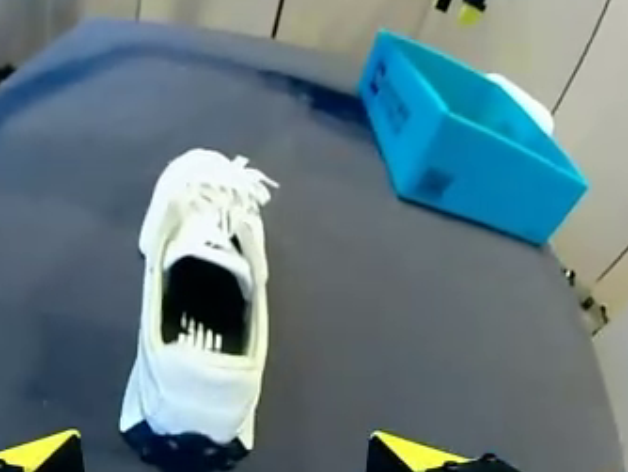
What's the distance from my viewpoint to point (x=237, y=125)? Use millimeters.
It's roughly 541 mm from the lens.
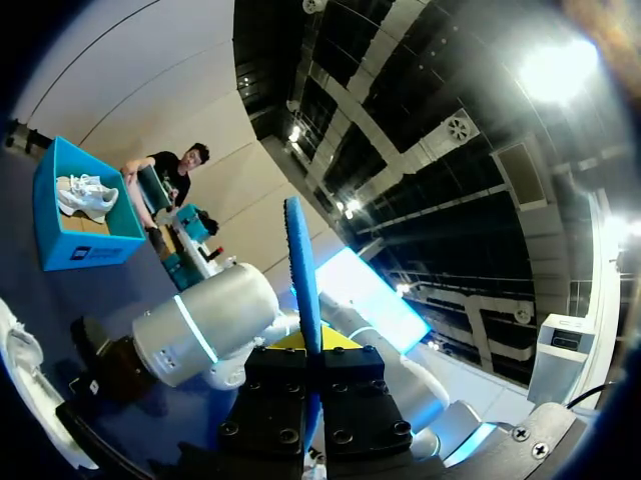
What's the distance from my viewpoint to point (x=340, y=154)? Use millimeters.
It's roughly 5598 mm from the lens.
